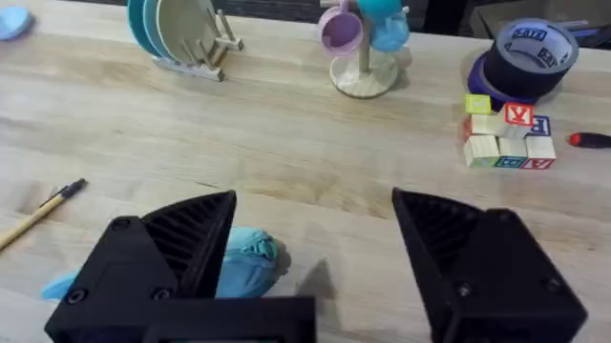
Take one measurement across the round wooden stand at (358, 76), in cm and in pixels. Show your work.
Real span ≈ 9.5 cm
Edges: (334, 82), (397, 68)
Span in pixels = √((397 - 334)² + (82 - 68)²) = 65 px
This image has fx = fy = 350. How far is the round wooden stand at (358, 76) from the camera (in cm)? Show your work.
Distance = focal length · real span / span in pixels = 350 · 9.5 / 65 = 51.2 cm
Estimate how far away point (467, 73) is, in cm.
50.8
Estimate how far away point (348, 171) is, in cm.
45.5
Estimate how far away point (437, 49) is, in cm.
53.4
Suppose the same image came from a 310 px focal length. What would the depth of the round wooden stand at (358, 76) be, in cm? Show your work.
Distance = focal length · real span / span in pixels = 310 · 9.5 / 65 = 45.3 cm
